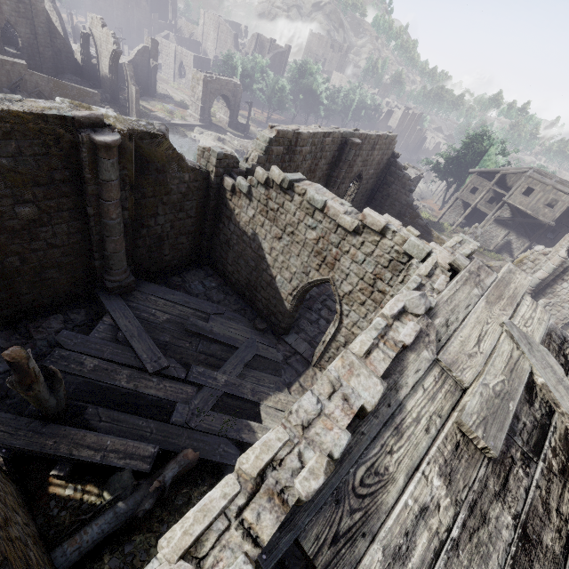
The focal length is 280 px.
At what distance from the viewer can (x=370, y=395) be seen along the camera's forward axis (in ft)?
12.6

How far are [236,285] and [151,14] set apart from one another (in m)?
101

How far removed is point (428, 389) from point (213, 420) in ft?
22.4

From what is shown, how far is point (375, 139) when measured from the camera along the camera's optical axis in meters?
20.9

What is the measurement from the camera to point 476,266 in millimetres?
6902

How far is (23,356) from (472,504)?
305 inches

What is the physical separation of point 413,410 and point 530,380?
2799 mm

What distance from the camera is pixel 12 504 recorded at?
503 centimetres

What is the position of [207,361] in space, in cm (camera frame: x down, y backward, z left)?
(286, -1059, 286)

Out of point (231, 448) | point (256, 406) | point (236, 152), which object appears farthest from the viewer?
point (236, 152)

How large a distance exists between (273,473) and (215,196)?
38.3ft

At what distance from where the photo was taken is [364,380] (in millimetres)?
3975

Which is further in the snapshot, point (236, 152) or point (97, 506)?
point (236, 152)

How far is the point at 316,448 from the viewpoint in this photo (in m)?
3.14

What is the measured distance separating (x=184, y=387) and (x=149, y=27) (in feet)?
318

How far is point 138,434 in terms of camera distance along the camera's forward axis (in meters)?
7.88

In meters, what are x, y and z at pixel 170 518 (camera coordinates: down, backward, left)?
(5.94, -7.21, 2.90)

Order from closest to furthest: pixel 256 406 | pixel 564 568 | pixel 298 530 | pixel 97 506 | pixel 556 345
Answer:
pixel 298 530 → pixel 564 568 → pixel 556 345 → pixel 97 506 → pixel 256 406

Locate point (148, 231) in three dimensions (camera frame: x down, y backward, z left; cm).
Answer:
(-212, -1141, 544)

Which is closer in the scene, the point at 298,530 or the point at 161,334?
the point at 298,530

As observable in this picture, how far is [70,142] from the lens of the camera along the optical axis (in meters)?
7.67

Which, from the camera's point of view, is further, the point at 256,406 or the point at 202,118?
the point at 202,118

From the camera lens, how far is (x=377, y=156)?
75.4ft
